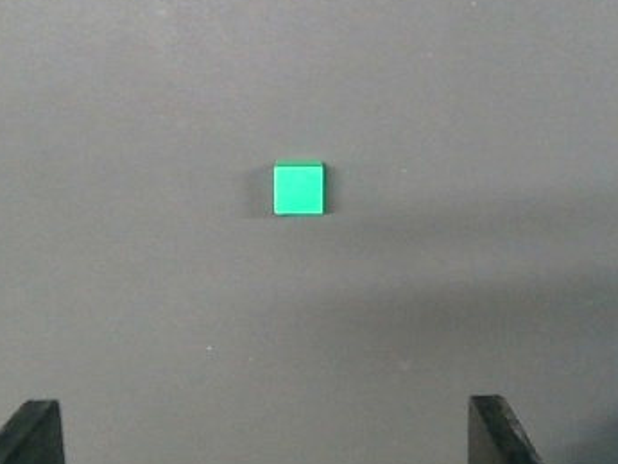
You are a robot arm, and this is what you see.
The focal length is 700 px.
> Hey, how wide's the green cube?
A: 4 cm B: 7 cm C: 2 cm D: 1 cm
A: 4 cm
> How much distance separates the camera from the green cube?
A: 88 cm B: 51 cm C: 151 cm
B: 51 cm
